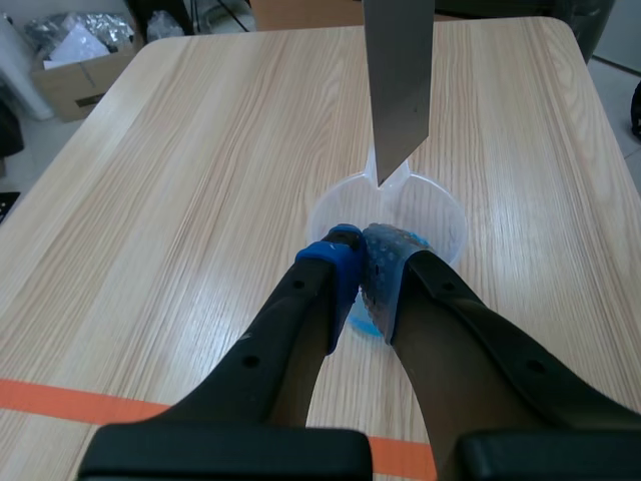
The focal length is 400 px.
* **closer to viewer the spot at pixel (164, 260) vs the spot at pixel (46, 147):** the spot at pixel (164, 260)
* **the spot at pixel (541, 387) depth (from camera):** 60 mm
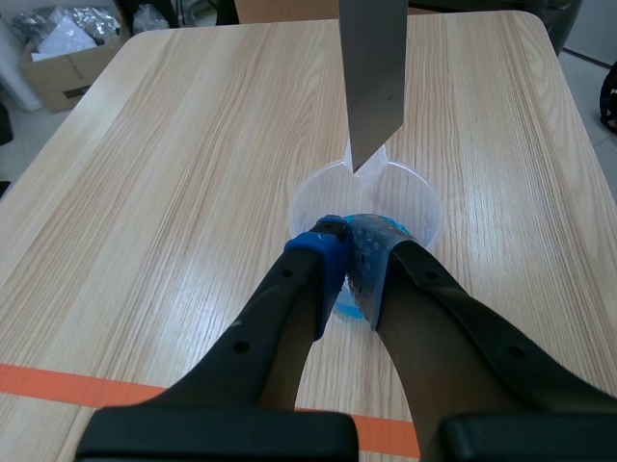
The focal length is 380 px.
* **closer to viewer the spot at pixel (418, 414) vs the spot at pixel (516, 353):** the spot at pixel (516, 353)
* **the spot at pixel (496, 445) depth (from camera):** 40 mm
